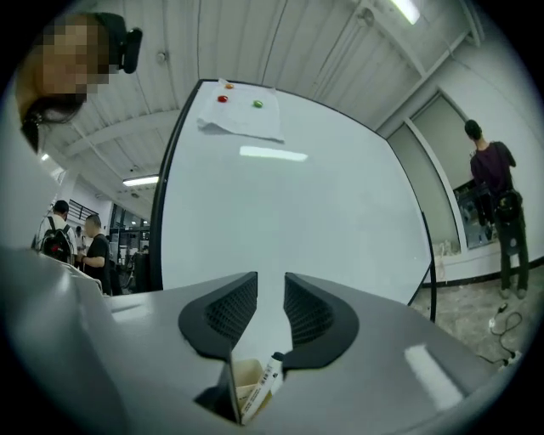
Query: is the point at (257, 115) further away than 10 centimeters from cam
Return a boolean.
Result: true
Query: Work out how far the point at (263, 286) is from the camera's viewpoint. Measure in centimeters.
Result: Its depth is about 16.8 centimeters.
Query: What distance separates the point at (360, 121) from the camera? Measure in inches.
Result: The depth is 61.3 inches.
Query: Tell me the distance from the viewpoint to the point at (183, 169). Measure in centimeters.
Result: Maybe 18.0 centimeters.
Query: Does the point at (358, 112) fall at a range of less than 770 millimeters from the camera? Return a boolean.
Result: false
